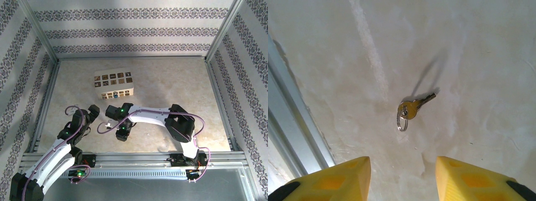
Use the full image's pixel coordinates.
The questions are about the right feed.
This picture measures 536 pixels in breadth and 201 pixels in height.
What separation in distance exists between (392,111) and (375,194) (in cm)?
9.3

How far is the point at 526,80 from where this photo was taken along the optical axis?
9.8cm

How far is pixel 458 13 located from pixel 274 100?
6.25 inches

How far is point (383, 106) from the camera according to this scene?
124mm

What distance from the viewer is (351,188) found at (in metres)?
0.061

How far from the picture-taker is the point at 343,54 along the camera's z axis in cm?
11.5

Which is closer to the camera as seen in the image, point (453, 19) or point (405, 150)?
point (453, 19)

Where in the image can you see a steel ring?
[402, 121]

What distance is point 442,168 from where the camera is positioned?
0.080 metres

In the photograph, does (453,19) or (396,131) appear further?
(396,131)

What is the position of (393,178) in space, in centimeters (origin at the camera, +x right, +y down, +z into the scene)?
(-0.7, 6.8, 14.8)

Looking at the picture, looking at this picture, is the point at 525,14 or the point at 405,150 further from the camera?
the point at 405,150

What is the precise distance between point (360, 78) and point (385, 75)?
0.019 meters

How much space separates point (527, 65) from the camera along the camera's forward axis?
0.312ft

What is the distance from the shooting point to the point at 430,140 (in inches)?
4.97

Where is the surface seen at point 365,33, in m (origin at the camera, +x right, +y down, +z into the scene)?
(-0.024, -0.045, 0.107)

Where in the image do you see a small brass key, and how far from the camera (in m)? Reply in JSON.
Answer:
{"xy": [412, 109], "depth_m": 0.117}

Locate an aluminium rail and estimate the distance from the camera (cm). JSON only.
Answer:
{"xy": [293, 126], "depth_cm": 14.9}

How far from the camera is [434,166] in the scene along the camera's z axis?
0.441 ft

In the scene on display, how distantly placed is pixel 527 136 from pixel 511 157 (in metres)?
0.019
